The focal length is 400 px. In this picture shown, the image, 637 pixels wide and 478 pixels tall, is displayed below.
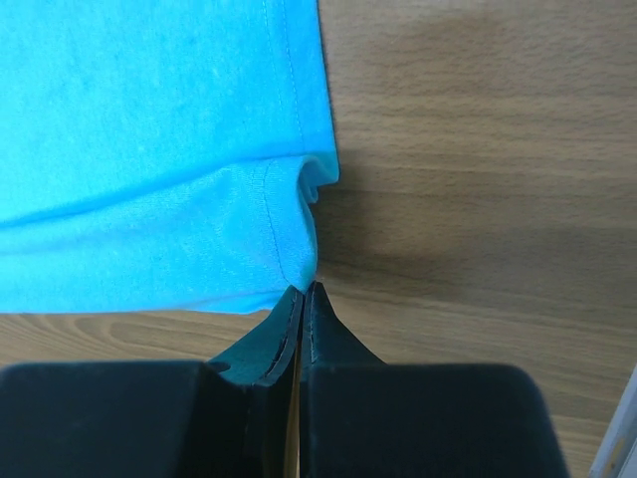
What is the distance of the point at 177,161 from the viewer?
0.535ft

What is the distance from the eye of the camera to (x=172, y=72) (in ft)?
0.491

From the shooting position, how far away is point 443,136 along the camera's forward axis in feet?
0.446

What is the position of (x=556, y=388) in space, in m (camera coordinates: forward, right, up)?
(0.164, 0.100, -0.062)

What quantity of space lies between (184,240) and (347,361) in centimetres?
12.1

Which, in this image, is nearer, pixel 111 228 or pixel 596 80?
pixel 596 80

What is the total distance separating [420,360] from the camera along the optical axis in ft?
0.577

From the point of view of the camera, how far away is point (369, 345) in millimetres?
179

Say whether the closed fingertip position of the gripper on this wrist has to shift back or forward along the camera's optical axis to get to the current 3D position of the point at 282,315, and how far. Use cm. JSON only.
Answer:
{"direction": "back", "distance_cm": 4.1}

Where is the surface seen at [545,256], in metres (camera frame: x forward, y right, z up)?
(0.143, 0.083, -0.005)

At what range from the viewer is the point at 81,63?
0.157 m

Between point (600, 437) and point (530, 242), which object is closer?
point (530, 242)

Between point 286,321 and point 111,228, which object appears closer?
point 286,321

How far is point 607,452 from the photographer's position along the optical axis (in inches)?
6.72

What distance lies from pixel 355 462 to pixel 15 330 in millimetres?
289

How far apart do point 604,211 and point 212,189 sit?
0.470 feet

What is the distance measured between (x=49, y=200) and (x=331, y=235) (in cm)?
13.9

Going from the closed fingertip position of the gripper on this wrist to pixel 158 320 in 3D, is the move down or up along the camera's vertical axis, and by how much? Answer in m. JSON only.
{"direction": "down", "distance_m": 0.022}

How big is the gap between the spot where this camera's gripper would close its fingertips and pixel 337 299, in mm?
28

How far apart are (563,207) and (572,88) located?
0.128ft

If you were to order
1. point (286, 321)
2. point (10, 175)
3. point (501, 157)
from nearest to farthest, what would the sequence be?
point (286, 321) < point (501, 157) < point (10, 175)

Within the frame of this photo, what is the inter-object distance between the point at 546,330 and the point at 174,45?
0.593 ft

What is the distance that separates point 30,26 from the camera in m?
0.156

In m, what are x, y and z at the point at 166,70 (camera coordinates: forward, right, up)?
(0.150, -0.059, 0.066)

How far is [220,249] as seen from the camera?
0.560 feet

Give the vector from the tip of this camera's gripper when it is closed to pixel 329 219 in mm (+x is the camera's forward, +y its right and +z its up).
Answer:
(10, 9, 28)

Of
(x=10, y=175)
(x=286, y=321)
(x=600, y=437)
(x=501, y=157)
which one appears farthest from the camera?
(x=10, y=175)
